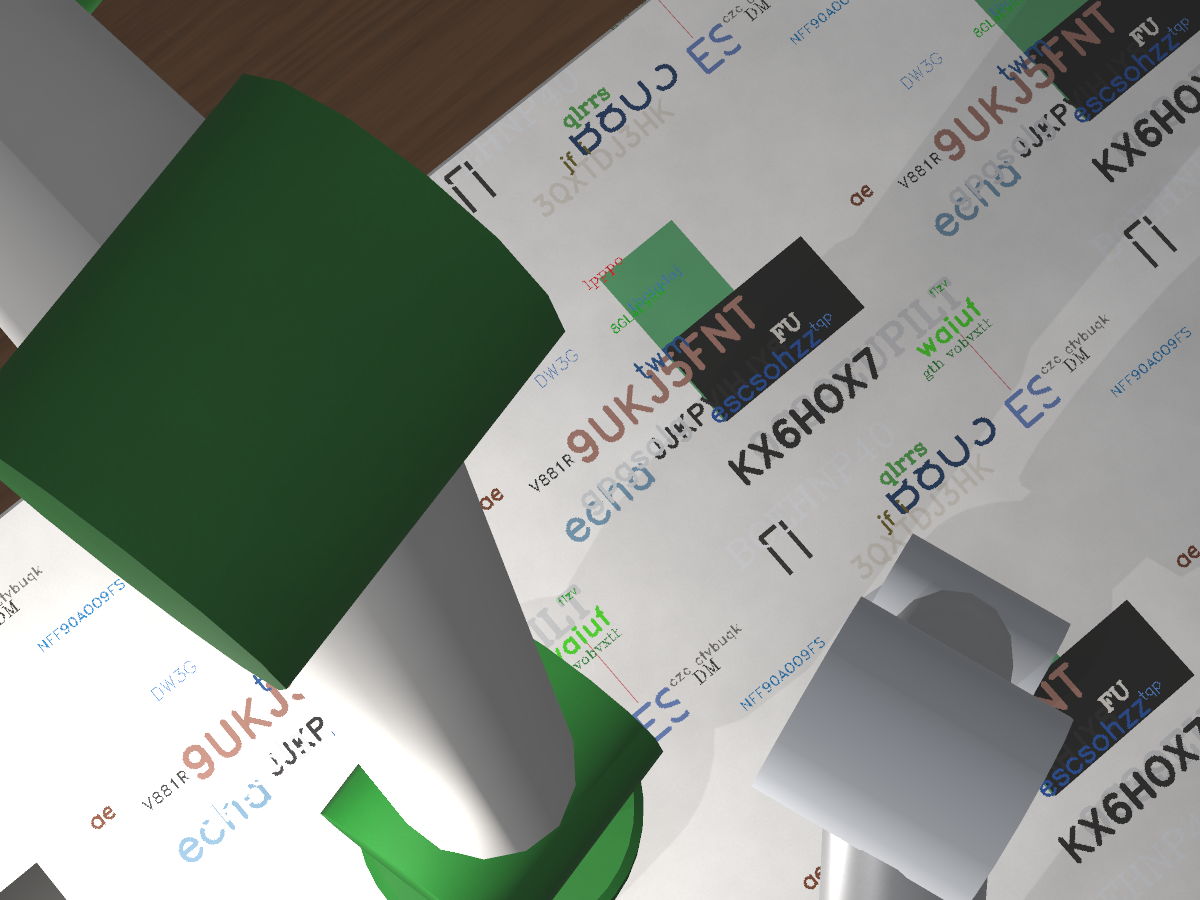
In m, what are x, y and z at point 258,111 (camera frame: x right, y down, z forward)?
(-0.072, -0.072, 0.637)

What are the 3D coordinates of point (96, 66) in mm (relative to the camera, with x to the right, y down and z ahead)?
(-121, -92, 723)

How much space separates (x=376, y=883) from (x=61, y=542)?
21.0 centimetres

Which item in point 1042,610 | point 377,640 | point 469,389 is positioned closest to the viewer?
point 469,389

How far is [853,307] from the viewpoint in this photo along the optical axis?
52.82 inches

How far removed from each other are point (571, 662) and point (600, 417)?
110mm

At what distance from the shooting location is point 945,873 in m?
0.873

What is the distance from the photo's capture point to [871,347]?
1337 mm

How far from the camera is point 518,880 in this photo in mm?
1135

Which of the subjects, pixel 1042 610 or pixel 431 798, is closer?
pixel 431 798

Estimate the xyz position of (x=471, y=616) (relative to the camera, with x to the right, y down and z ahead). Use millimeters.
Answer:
(-34, 45, 809)

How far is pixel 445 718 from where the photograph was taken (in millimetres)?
872

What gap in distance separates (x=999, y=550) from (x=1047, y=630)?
0.449ft

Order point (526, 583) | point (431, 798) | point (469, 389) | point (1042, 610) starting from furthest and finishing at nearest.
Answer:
point (526, 583), point (1042, 610), point (431, 798), point (469, 389)

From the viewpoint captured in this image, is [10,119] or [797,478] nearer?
[10,119]

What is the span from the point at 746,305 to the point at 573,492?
0.115 meters

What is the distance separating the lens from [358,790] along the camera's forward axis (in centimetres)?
114.7

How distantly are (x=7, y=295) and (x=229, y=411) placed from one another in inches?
4.09

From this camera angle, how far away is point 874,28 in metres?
1.371

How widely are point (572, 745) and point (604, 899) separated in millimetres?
142

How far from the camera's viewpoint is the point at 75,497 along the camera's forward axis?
610 mm

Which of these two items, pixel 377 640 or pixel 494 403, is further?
pixel 377 640

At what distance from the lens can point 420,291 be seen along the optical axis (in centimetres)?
62.6
